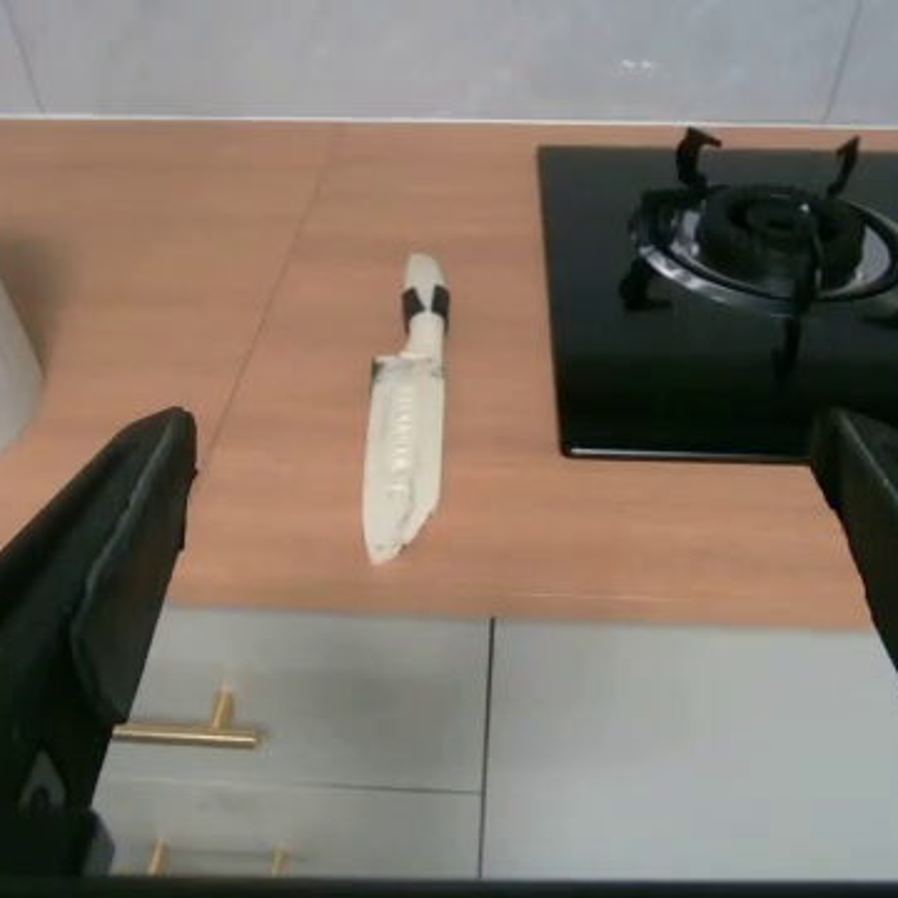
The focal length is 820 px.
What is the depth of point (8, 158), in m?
0.729
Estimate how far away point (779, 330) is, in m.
0.546
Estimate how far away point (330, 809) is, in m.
0.638
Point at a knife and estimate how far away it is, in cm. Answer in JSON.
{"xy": [410, 375], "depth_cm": 48.9}
